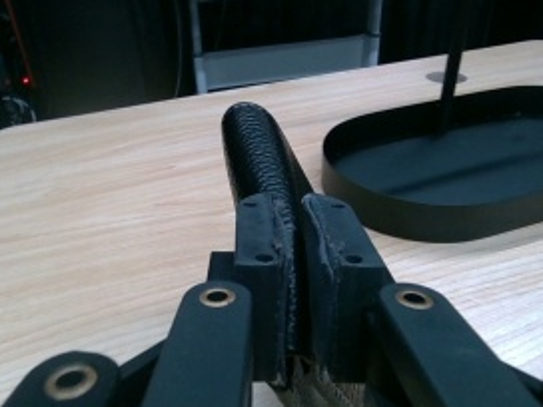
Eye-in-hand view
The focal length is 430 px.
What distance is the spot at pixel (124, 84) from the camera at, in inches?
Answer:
Approx. 60.9 inches.
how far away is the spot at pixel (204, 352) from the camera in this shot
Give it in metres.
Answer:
Approx. 0.060 metres.
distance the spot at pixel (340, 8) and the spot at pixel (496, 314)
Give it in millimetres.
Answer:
Approx. 1966 millimetres.
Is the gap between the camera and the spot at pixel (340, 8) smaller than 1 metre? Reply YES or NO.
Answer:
NO.
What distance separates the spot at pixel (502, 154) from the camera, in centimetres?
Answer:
Approx. 38.4 centimetres.
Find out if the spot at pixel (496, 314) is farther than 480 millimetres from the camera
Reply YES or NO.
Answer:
NO.
